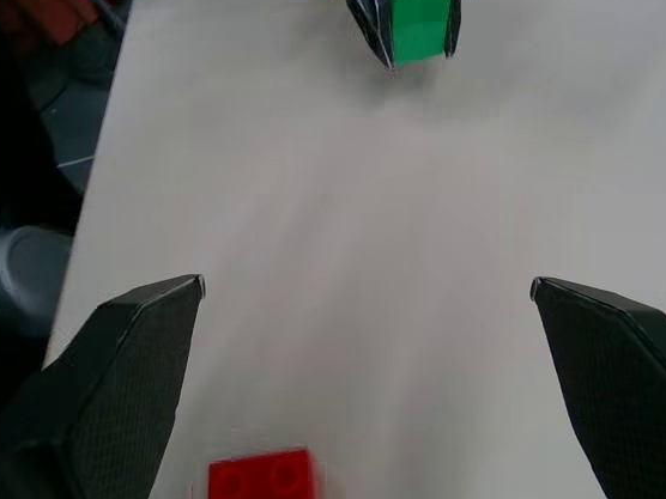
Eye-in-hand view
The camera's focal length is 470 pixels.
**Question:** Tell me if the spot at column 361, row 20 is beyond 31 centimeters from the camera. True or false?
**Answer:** false

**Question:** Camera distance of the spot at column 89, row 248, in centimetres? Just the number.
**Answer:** 23.4

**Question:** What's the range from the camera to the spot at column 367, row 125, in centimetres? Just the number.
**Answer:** 27.0

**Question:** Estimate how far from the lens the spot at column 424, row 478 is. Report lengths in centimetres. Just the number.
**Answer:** 15.8

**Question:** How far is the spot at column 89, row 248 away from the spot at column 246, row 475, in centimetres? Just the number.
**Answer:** 15.5

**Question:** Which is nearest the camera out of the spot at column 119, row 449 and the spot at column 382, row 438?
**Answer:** spot at column 119, row 449

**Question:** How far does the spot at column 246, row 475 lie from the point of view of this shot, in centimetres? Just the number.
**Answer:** 13.1

